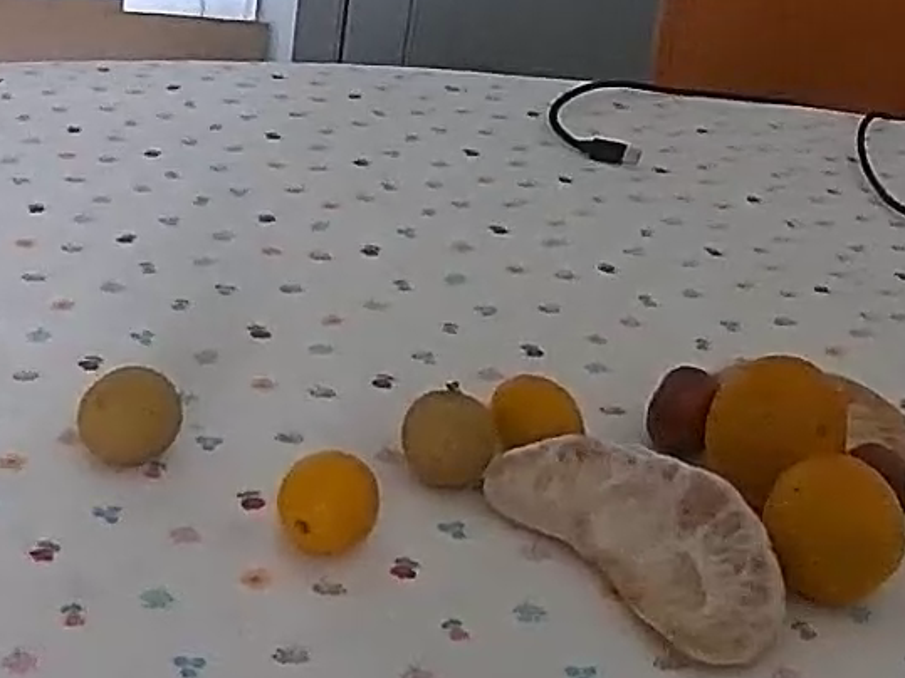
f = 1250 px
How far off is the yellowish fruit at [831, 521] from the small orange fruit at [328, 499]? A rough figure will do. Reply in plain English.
Between the small orange fruit at [328, 499] and the yellowish fruit at [831, 521], the distance is 5 in.

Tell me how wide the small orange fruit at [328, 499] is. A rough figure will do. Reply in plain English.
The real-world width of the small orange fruit at [328, 499] is close to 1 in.

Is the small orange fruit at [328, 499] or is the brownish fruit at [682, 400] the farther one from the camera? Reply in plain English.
Out of the small orange fruit at [328, 499] and the brownish fruit at [682, 400], the one further from the camera is the brownish fruit.

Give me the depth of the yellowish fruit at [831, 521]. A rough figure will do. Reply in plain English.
The distance between the lens and the yellowish fruit at [831, 521] is 12 in.

